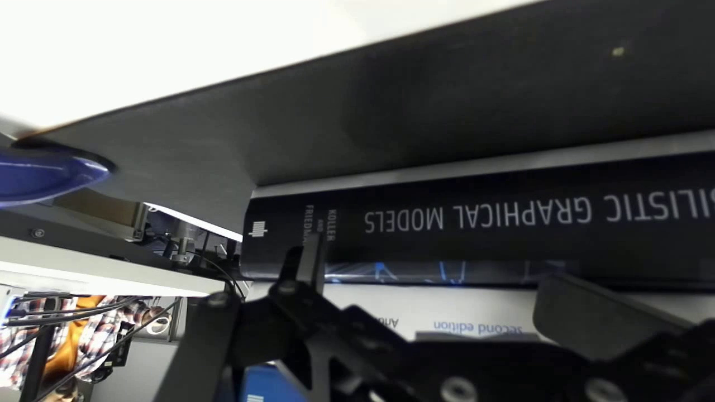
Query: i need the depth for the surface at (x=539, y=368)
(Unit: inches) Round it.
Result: 3 inches
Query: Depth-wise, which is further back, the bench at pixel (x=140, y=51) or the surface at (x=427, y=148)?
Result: the surface at (x=427, y=148)
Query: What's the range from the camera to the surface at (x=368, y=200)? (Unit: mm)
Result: 163 millimeters
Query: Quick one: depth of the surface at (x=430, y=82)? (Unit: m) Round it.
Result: 0.11 meters
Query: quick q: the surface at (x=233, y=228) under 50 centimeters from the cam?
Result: yep
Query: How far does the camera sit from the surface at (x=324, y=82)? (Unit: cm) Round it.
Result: 11 centimeters
